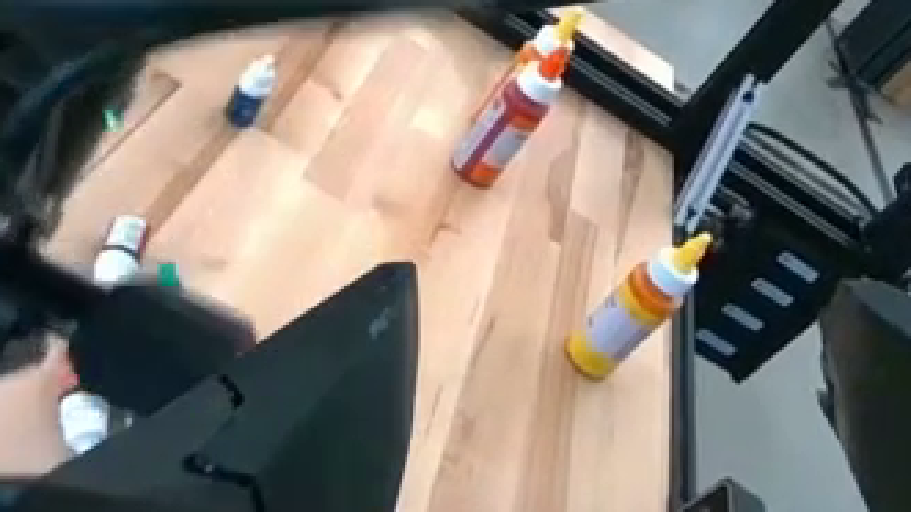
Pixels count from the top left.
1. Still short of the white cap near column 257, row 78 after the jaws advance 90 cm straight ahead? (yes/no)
No
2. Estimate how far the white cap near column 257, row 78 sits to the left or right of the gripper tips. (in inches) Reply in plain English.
To line the gripper up with the white cap near column 257, row 78, it needs to move 7.1 in to the left.
